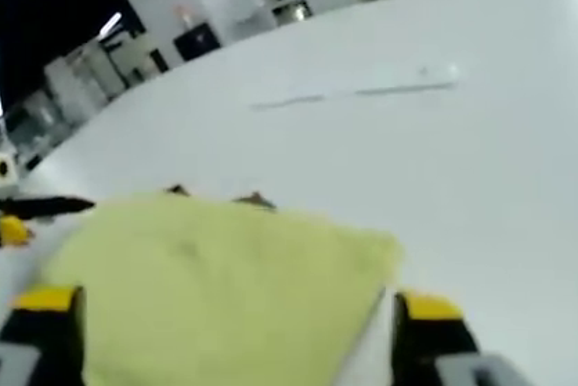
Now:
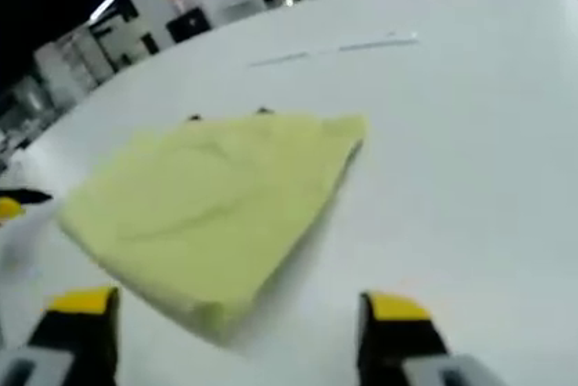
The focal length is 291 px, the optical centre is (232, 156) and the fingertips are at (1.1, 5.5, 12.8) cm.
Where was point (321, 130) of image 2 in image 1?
[338, 249]
